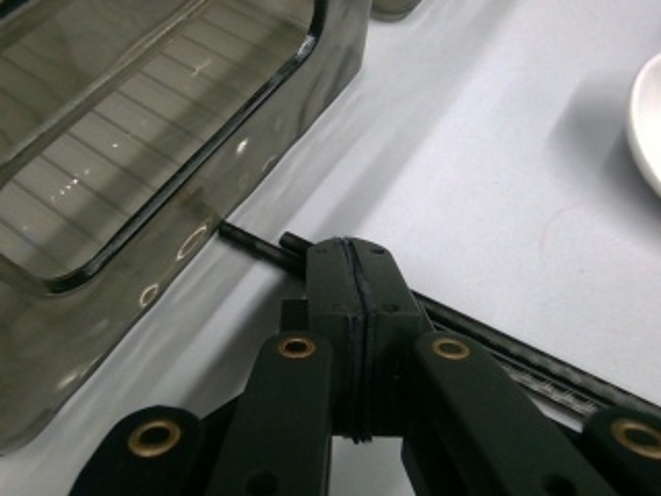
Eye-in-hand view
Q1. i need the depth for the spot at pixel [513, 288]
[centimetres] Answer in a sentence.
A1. It's 12.1 cm away.

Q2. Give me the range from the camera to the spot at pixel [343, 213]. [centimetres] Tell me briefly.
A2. Looks like 12.7 cm.

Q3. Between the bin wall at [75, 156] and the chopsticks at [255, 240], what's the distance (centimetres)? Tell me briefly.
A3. Looks like 6.1 cm.

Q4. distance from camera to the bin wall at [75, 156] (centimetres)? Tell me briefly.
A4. Around 12.7 cm.

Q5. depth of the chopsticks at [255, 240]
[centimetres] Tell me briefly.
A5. Approximately 11.9 cm.

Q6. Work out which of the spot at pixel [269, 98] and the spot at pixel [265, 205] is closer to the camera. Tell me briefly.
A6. Looks like the spot at pixel [269, 98].

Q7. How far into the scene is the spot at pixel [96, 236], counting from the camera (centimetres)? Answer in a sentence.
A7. The spot at pixel [96, 236] sits about 11.7 cm away.

